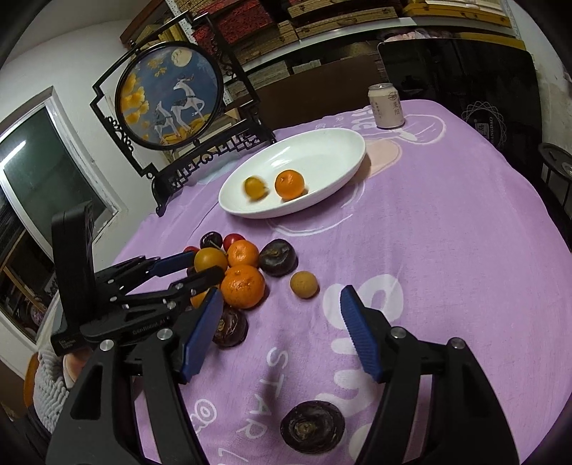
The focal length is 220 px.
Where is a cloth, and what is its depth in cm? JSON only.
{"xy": [443, 239], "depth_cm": 16.4}
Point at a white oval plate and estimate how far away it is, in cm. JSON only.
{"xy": [328, 155], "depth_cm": 36.7}
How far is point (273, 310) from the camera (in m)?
0.198
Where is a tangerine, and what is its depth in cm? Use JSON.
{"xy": [243, 286], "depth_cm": 19.7}
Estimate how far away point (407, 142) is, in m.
0.306
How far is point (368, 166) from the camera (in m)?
0.301
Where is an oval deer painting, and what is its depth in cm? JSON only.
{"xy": [169, 91], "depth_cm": 42.0}
